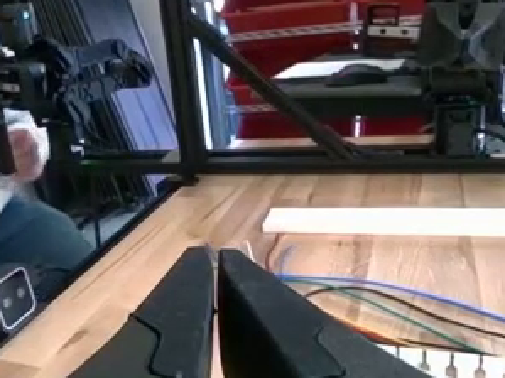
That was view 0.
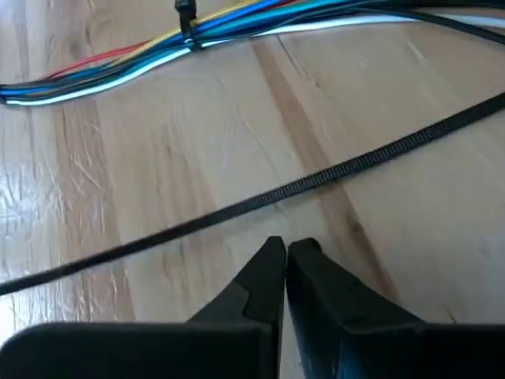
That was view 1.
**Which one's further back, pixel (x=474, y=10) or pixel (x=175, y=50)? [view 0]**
pixel (x=175, y=50)

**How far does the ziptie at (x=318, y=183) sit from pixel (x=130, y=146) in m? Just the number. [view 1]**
0.084

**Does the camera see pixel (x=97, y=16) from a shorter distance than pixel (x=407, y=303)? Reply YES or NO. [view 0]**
NO

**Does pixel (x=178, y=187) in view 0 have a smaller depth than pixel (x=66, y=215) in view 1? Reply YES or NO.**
NO

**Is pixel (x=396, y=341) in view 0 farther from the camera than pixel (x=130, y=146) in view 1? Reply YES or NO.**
YES

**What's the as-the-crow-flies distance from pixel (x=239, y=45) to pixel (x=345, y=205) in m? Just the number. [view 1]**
0.080

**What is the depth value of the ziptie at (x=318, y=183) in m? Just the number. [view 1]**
0.106

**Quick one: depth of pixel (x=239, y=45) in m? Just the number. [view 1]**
0.138

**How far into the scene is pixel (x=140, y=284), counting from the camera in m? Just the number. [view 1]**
0.122

